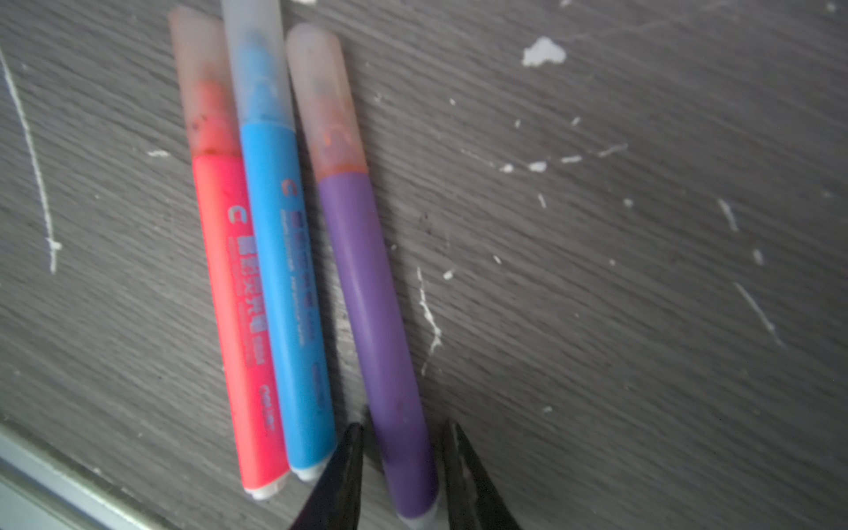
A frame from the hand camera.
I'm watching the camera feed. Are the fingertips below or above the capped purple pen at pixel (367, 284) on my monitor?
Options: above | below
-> below
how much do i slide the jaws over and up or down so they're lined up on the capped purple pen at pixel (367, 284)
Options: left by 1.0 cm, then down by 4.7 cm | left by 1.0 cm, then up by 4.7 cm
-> left by 1.0 cm, then up by 4.7 cm
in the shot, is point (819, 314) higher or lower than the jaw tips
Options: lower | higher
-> higher
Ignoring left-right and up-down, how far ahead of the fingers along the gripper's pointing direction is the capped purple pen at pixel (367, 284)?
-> 0.9 cm
